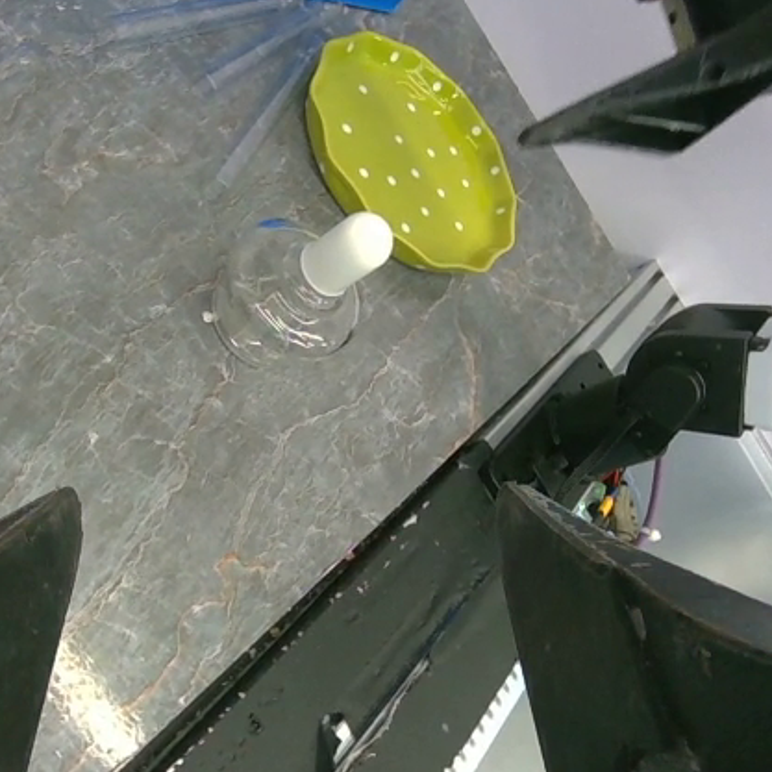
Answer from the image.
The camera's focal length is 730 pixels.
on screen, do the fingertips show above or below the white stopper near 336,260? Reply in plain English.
The fingertips appear below the white stopper near 336,260 in the frame.
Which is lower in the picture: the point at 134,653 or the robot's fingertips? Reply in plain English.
In the picture, the point at 134,653 appears lower than the robot's fingertips.
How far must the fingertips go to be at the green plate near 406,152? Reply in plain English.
The fingertips are 17.6 in from the green plate near 406,152.
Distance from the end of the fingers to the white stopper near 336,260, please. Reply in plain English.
8.2 in.
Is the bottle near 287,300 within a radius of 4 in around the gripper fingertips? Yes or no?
no
